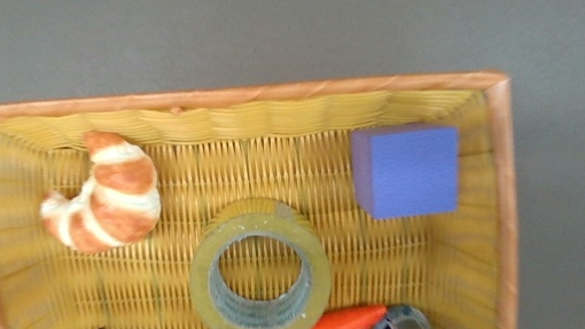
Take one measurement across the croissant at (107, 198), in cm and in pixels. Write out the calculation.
Actual size ≈ 9.3 cm
Opposite edges: (76, 249), (139, 148)
Apparent size = √((139 - 76)² + (249 - 148)²) = 119 px
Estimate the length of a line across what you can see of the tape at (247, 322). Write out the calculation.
Actual size ≈ 10.7 cm
Opposite edges: (190, 272), (330, 272)
Apparent size = 330 - 190 = 140 px
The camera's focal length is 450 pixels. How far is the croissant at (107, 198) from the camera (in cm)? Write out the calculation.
Distance from the camera = focal length × actual size / apparent size = 450 × 9.3 / 119 = 35.2 cm
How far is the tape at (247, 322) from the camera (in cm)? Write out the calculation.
Distance from the camera = focal length × actual size / apparent size = 450 × 10.7 / 140 = 34.4 cm
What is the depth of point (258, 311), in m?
0.38
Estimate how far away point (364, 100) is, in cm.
32.1
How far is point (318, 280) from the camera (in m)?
0.34
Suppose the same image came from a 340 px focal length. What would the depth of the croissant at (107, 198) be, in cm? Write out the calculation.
Distance from the camera = focal length × actual size / apparent size = 340 × 9.3 / 119 = 26.6 cm
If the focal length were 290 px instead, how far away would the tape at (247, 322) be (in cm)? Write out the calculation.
Distance from the camera = focal length × actual size / apparent size = 290 × 10.7 / 140 = 22.2 cm
